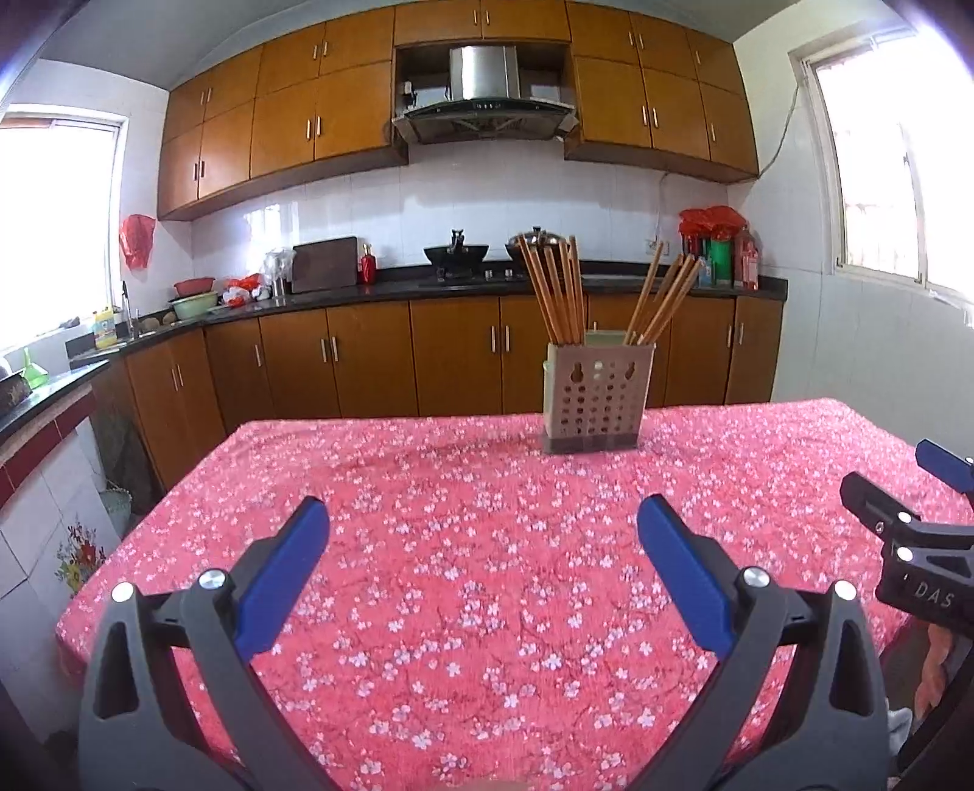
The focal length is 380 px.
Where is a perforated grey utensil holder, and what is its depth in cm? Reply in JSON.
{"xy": [596, 386], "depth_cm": 43.4}
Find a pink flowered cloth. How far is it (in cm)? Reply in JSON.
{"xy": [485, 619], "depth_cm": 23.7}
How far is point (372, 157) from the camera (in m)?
1.572
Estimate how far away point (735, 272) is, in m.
1.708
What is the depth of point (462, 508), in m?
0.366
